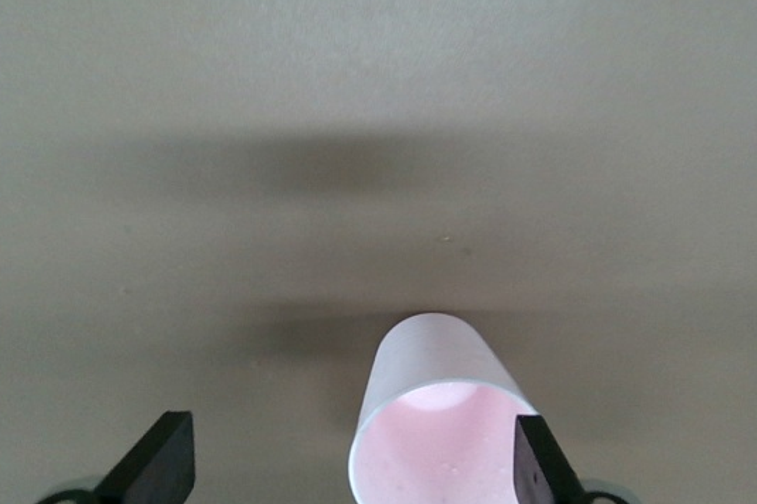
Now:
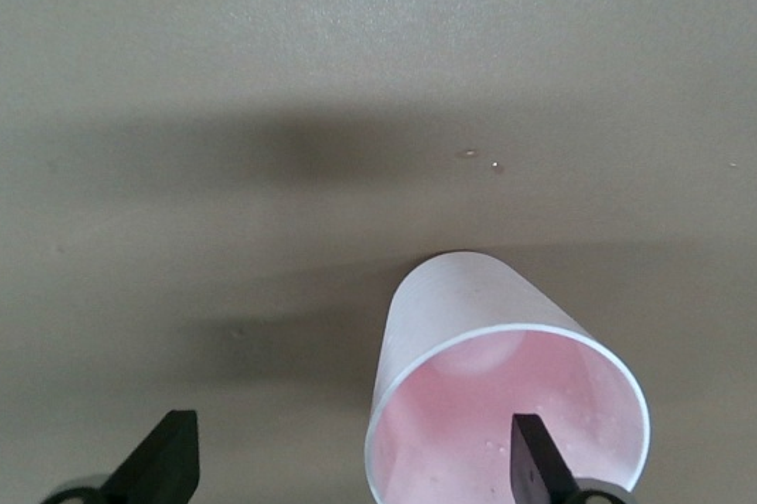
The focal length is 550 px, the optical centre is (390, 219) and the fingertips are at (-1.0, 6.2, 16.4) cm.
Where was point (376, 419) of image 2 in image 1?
[360, 436]
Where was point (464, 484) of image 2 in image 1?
[422, 494]
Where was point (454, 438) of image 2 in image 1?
[418, 457]
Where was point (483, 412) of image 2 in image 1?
[442, 440]
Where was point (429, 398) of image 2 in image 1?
[402, 425]
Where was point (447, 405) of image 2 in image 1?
[415, 432]
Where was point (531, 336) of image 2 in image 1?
[482, 389]
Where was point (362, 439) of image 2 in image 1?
[348, 449]
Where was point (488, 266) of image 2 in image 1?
[457, 328]
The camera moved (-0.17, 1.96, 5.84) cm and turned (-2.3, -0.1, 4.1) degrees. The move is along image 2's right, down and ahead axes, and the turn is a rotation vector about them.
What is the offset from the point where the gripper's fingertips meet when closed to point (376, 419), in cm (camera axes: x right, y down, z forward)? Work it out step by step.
In image 1: (360, 436)
Lens distortion: small
Without the rotation = (360, 436) rotated by (2.3, 0.1, -4.1) degrees = (376, 412)
Disparity in y = 412 - 419 = -7 px, too small to triangulate
Depth: about 13.6 cm
Right of the camera = (x - centre x) * depth / focal length = (376 - 390) * 13.6 / 550 = -0.3 cm
Down from the camera = (y - centre y) * depth / focal length = (419 - 219) * 13.6 / 550 = 4.9 cm
From the fingertips = (right, down, depth) - fingertips = (-0.3, 4.9, 13.6) - (-1.0, 6.2, 16.4) = (0.7, -1.3, -2.8) cm
Is that point where the fingertips would close? maybe
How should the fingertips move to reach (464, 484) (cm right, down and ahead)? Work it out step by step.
In image 1: (422, 494)
Lens distortion: small
Without the rotation = (422, 494) rotated by (2.3, 0.1, -4.1) degrees = (441, 464)
Disparity in x = 441 - 464 = -23 px
Pixels from centre = 441 - 390 = 51 px
Depth = (focal length * move right - pixels from centre * move ahead) / disparity = (550 * (-0.17) - 51 * 5.84) / (-23) = (-93.5 - 297.84) / (-23) = -391.34 / (-23) = 17.0 cm
Right of the camera = (x - centre x) * depth / focal length = (464 - 390) * 17.0 / 550 = 2.3 cm
Down from the camera = (y - centre y) * depth / focal length = (484 - 219) * 17.0 / 550 = 8.2 cm
From the fingertips = (right, down, depth) - fingertips = (2.3, 8.2, 17.0) - (-1.0, 6.2, 16.4) = (3.3, 2.0, 0.6) cm
Is that point where the fingertips would close? no
